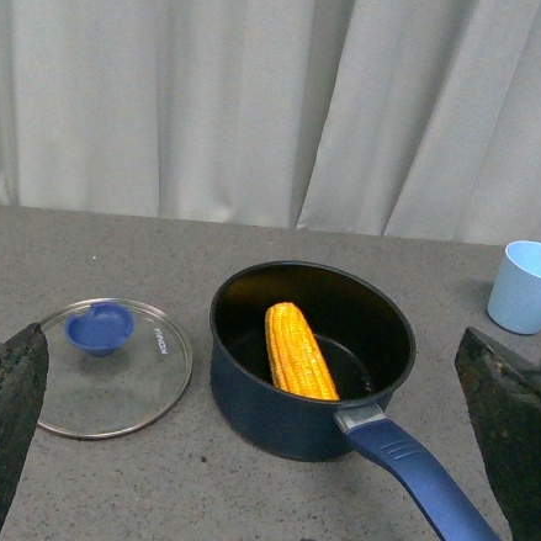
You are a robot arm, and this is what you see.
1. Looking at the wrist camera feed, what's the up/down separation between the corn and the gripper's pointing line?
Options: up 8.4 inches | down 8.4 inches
down 8.4 inches
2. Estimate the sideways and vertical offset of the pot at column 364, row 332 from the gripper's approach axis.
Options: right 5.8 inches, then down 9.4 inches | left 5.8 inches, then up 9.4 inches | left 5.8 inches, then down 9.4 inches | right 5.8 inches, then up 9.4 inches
right 5.8 inches, then down 9.4 inches
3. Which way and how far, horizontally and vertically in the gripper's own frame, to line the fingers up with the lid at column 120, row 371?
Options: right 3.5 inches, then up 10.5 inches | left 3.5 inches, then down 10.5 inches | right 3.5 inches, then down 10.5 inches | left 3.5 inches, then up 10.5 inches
left 3.5 inches, then down 10.5 inches
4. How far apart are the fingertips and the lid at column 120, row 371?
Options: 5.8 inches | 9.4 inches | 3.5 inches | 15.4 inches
15.4 inches
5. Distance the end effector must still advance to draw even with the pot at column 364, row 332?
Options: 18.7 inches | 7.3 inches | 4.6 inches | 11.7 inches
11.7 inches
